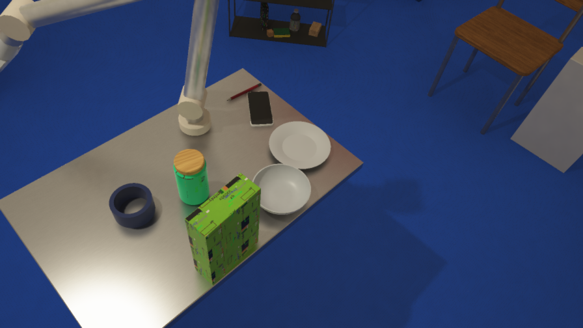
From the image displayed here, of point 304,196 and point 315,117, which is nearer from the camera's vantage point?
point 304,196

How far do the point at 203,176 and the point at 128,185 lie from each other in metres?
0.192

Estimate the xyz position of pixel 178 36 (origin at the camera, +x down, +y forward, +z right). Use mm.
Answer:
(-811, 2734, -720)

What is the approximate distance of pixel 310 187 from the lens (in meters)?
1.084

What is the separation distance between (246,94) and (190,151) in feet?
1.261

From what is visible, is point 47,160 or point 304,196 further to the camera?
point 47,160

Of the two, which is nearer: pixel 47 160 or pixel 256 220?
pixel 256 220

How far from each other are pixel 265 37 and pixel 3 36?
194.3 centimetres

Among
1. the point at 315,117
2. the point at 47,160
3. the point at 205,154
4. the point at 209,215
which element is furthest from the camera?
the point at 315,117

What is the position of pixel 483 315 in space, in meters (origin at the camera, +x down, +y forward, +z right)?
(0.634, 1.789, 0.802)

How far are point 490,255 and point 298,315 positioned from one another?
93.6cm

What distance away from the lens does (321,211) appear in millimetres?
2030

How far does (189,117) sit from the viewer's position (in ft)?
3.790

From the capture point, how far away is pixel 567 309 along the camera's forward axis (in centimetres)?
183.9

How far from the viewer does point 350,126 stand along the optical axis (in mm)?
2385

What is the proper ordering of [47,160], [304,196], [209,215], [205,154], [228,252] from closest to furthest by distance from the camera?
[209,215] < [228,252] < [304,196] < [205,154] < [47,160]

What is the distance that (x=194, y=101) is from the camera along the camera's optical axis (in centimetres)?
111.5

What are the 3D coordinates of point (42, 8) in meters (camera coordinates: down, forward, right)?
(-0.340, 0.941, -0.546)

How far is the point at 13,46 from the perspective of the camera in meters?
1.027

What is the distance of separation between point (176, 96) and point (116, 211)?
1.522 m

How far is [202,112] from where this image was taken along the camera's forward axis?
3.889 feet

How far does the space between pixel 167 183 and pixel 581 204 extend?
6.924 feet

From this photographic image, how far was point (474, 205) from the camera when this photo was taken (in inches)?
83.91
